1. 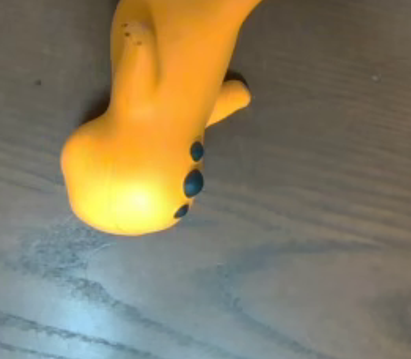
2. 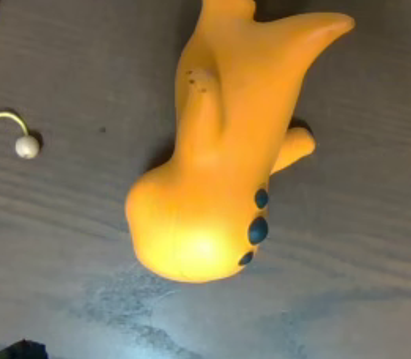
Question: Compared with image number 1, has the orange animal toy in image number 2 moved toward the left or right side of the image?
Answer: right

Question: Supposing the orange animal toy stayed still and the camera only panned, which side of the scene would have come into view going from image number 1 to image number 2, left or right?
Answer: left

